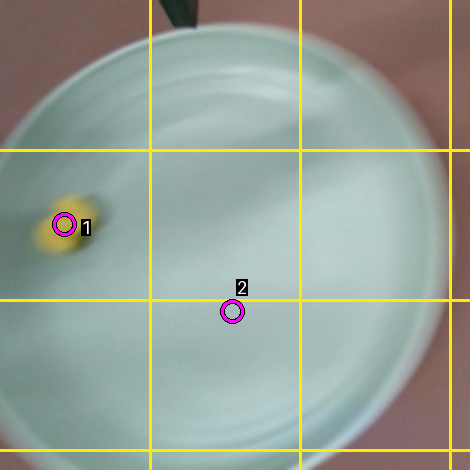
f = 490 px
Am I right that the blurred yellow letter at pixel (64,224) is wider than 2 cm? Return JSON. {"value": true}
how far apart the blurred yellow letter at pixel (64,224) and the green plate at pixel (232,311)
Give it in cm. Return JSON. {"value_cm": 8.7}
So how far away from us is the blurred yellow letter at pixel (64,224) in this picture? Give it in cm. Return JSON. {"value_cm": 22.1}
